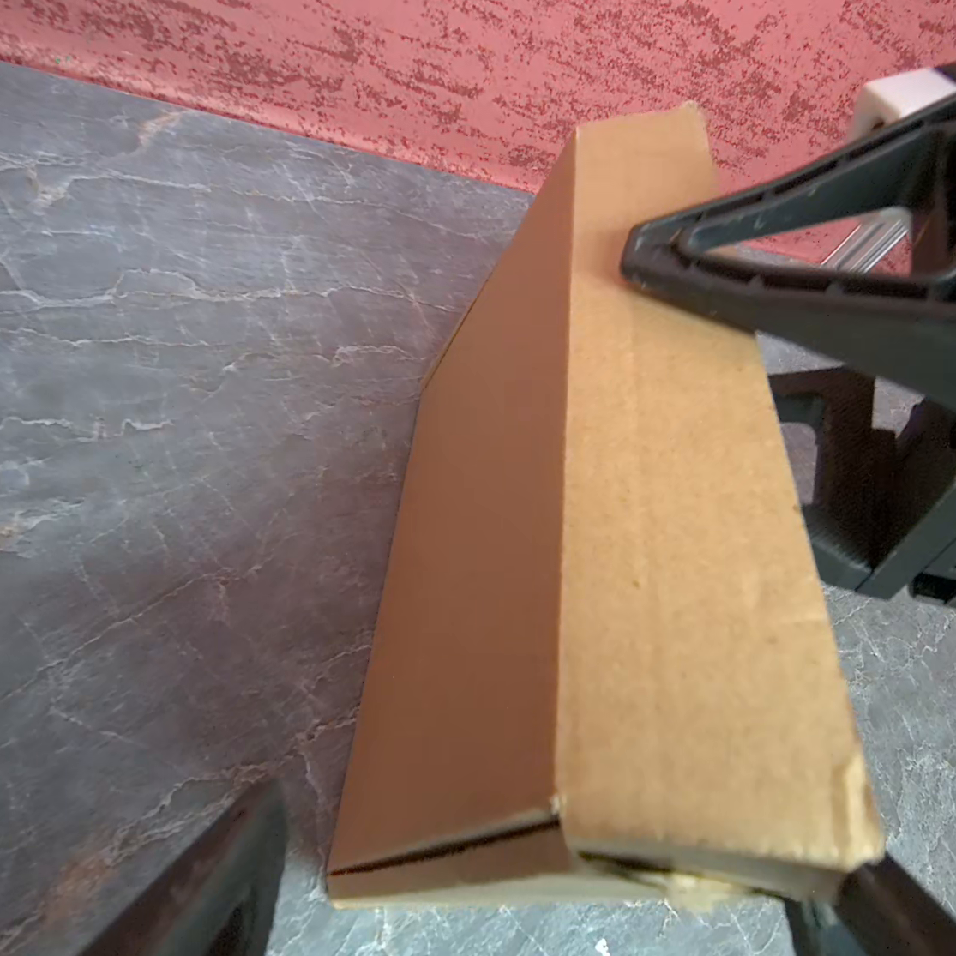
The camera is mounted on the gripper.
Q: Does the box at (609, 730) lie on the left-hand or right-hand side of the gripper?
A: right
